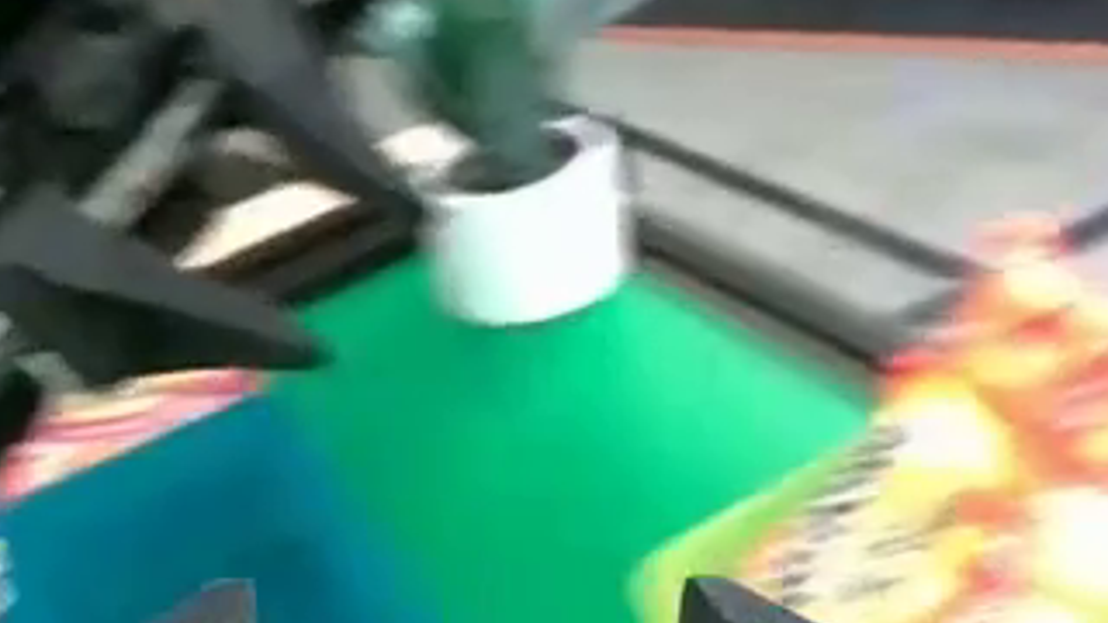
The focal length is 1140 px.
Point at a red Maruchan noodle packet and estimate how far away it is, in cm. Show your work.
Pixel: (905, 538)
Opposite edges: (835, 467), (980, 585)
Span in the image = √((980 - 835)² + (585 - 467)²) = 187 px
Physical span ≈ 5.3 cm
Distance = focal length × physical span / span in the image = 1140 × 5.3 / 187 = 32.3 cm
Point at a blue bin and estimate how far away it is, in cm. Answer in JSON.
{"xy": [212, 507], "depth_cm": 49.1}
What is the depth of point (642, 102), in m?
3.14
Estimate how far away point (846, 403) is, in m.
0.48
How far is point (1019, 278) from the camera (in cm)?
33.2
